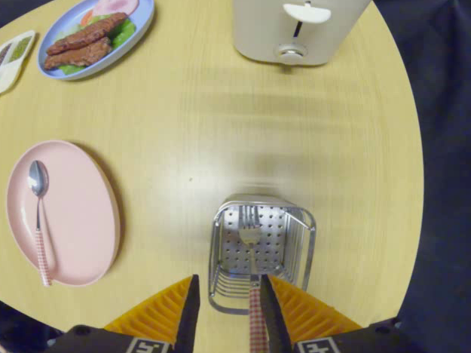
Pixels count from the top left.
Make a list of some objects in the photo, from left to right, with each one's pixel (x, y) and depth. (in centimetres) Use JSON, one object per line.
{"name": "spoon with checkered handle", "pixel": [38, 179], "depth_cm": 25.0}
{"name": "pink plate", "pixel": [80, 225], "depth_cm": 25.9}
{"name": "brown grilled meat", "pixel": [87, 56], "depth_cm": 23.3}
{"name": "brown grilled meat", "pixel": [99, 29], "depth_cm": 23.1}
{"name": "metal wire basket", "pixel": [284, 250], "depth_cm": 25.8}

